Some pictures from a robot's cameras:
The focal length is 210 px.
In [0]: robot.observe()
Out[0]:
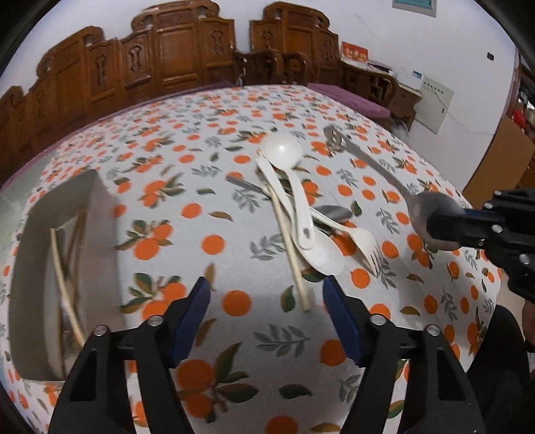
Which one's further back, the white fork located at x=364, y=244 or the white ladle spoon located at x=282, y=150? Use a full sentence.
Of the white fork located at x=364, y=244 and the white ladle spoon located at x=282, y=150, the more remote from the camera is the white ladle spoon.

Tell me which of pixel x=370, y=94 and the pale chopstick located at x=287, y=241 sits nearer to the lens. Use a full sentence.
Between the pale chopstick located at x=287, y=241 and pixel x=370, y=94, the nearer to the camera turns out to be the pale chopstick located at x=287, y=241.

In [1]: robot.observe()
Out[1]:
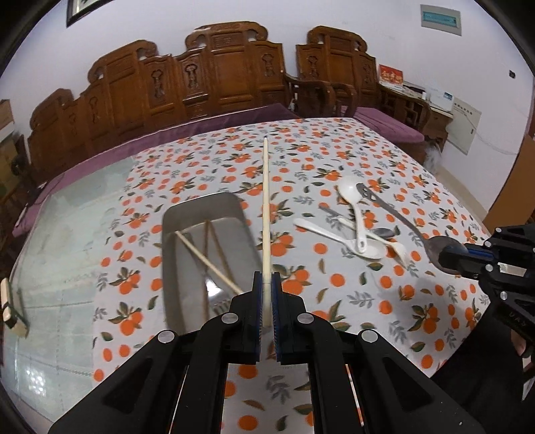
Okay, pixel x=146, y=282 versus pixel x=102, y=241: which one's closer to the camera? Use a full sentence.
In this photo, of pixel x=146, y=282 and pixel x=102, y=241, the one closer to the camera is pixel x=146, y=282.

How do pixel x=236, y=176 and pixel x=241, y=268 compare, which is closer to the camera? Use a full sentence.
Comparing pixel x=236, y=176 and pixel x=241, y=268, the smaller distance from the camera belongs to pixel x=241, y=268.

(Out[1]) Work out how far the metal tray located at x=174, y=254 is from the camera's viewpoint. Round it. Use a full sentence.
The metal tray located at x=174, y=254 is at a depth of 12 inches.

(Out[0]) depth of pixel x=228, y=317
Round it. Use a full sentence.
Measured from the camera, pixel x=228, y=317 is 5 inches away.

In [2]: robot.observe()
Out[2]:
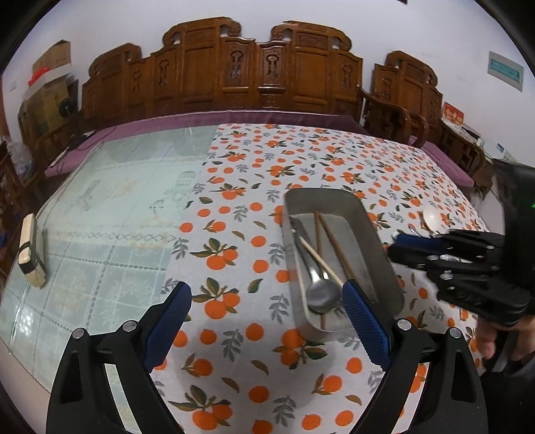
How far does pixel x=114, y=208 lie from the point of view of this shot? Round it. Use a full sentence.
The z-distance from the camera to pixel x=114, y=208 is 13 inches.

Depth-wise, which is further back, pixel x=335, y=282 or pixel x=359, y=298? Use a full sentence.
When pixel x=335, y=282 and pixel x=359, y=298 are compared by camera distance, the farther is pixel x=335, y=282.

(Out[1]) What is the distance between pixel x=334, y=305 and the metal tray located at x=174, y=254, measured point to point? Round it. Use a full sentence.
The 3D distance between pixel x=334, y=305 and the metal tray located at x=174, y=254 comes to 10 inches.

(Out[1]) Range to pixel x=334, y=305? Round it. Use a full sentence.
Looking through the camera, pixel x=334, y=305 is about 10 inches away.

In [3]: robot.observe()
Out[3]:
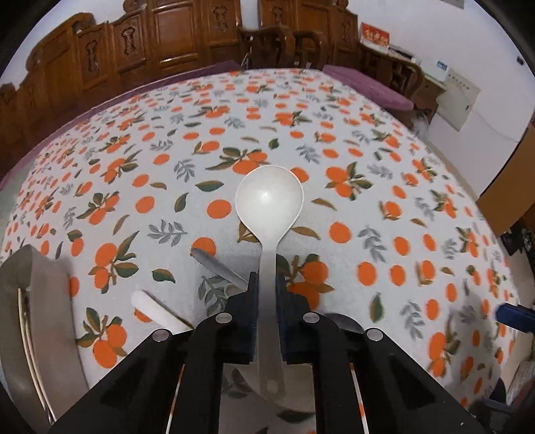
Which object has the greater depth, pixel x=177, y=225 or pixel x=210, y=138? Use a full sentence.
For pixel x=177, y=225 versus pixel x=210, y=138, the deeper object is pixel x=210, y=138.

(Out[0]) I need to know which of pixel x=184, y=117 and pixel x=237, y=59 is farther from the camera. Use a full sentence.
Depth comparison of pixel x=184, y=117 and pixel x=237, y=59: the farther is pixel x=237, y=59.

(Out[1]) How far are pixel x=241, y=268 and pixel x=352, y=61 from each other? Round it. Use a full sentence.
distance from pixel x=241, y=268 to pixel x=352, y=61 is roughly 66 inches

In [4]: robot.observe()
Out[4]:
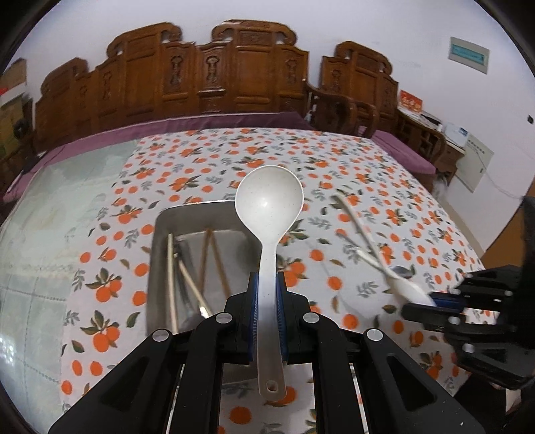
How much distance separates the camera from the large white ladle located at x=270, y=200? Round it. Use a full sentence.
From where the picture was taken, the large white ladle located at x=270, y=200 is about 7 inches away.

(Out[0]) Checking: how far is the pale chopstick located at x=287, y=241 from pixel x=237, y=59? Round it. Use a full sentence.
A string stretched from the pale chopstick located at x=287, y=241 to pixel x=237, y=59 would measure 47 inches.

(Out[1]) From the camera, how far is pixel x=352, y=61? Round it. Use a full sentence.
The distance from the camera to pixel x=352, y=61 is 42 inches.

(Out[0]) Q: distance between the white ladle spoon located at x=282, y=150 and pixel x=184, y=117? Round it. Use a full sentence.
As the crow flies, the white ladle spoon located at x=282, y=150 to pixel x=184, y=117 is 10 inches.

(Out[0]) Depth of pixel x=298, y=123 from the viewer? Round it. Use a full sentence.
Pixel x=298, y=123 appears at a camera distance of 14 inches.

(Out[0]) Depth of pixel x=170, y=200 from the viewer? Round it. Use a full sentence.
Seen from the camera, pixel x=170, y=200 lies at a depth of 8 inches.

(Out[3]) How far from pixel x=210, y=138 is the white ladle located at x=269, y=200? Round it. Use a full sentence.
A string stretched from the white ladle located at x=269, y=200 to pixel x=210, y=138 would measure 5 inches.

